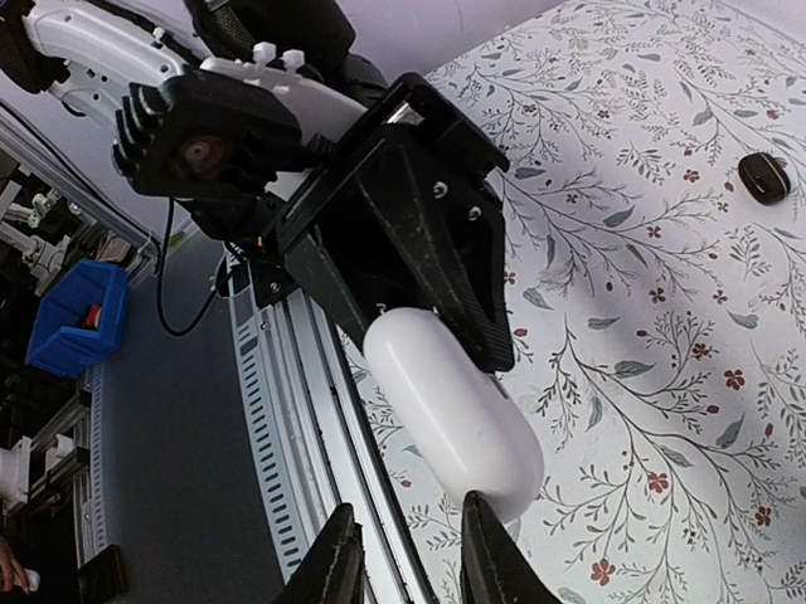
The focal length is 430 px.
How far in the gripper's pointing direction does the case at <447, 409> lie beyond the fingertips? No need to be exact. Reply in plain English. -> Roughly 18 mm ahead of the tips.
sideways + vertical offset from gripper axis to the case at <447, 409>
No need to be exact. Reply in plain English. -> Adjust 9 mm to the right and 20 mm up.
